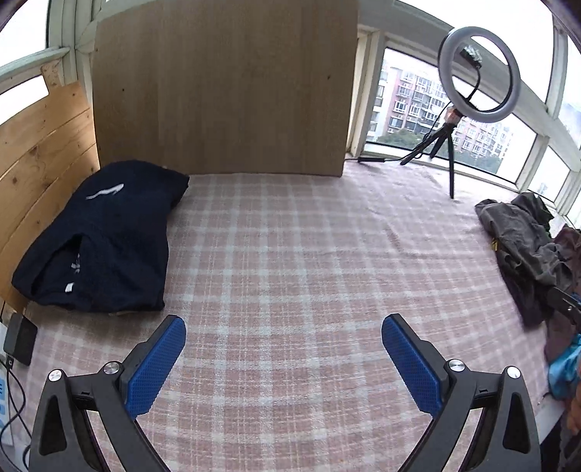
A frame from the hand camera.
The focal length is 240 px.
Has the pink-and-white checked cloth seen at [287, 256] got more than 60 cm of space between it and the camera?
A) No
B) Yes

A

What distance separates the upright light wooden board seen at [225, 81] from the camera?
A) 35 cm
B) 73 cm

A

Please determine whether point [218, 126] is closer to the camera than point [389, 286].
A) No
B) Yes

A

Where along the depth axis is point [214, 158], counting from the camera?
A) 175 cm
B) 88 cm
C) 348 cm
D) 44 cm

D

